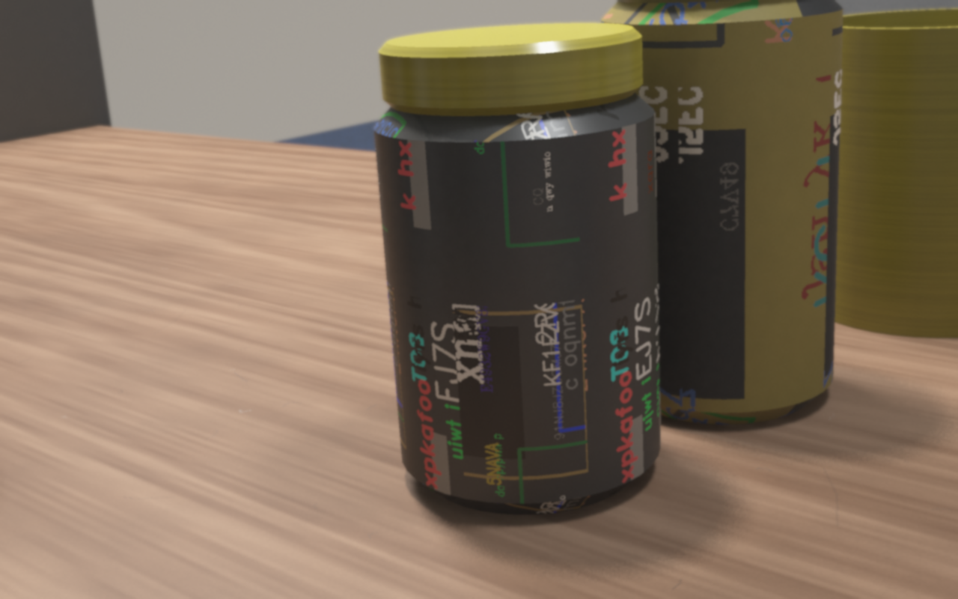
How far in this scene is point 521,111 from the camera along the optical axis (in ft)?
0.862

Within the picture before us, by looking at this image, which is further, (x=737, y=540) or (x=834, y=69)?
(x=834, y=69)

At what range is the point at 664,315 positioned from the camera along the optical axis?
330 millimetres

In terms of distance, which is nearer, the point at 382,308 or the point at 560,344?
the point at 560,344

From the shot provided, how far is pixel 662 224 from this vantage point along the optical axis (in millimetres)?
322

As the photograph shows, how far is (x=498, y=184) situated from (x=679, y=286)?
3.22 inches

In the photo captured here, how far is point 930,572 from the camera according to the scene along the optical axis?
25.6 cm

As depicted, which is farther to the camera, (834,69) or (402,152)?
(834,69)

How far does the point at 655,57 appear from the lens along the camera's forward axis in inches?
12.23

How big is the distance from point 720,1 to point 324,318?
21.2cm

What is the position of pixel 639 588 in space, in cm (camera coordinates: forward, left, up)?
(25.7, -3.4, -6.2)

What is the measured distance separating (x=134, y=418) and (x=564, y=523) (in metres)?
0.152

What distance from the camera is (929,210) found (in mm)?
384

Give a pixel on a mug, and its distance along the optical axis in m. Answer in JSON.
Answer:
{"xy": [899, 174], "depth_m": 0.385}

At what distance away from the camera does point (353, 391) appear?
0.381 metres

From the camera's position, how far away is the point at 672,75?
0.309m

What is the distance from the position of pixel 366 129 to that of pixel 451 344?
5550 mm

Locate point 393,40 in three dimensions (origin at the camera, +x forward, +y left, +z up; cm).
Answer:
(29.1, 2.1, 6.3)
